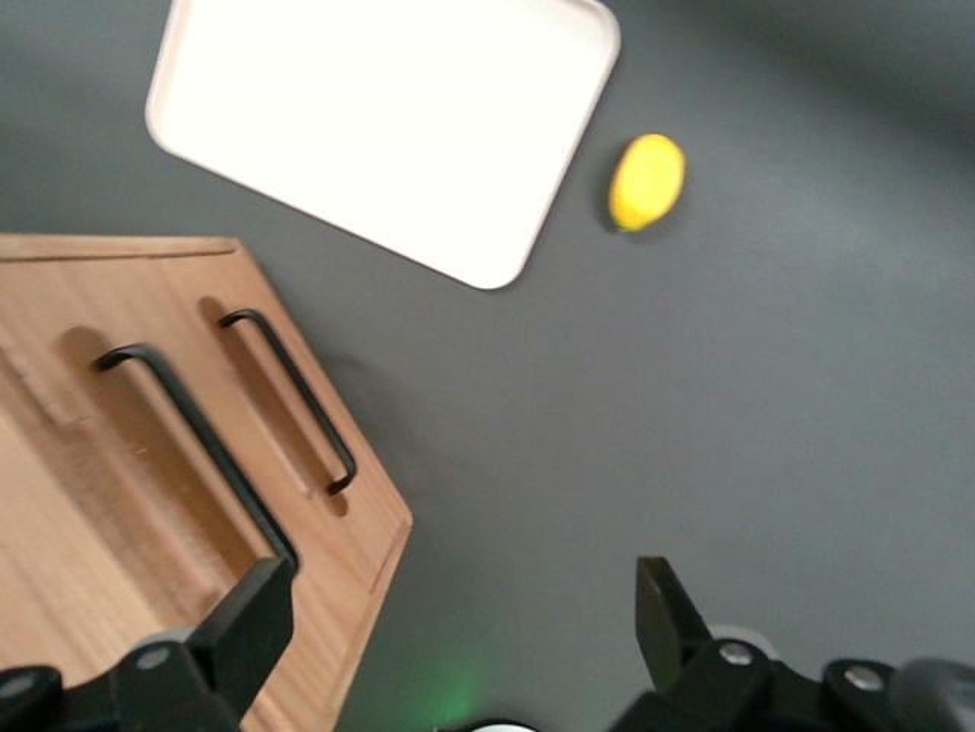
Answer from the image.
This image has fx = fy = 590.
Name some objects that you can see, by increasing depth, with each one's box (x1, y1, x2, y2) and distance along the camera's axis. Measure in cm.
wooden drawer box: [0, 235, 411, 730], 29.1 cm
yellow lemon: [609, 134, 686, 232], 50.1 cm
white tray: [146, 0, 620, 288], 54.1 cm

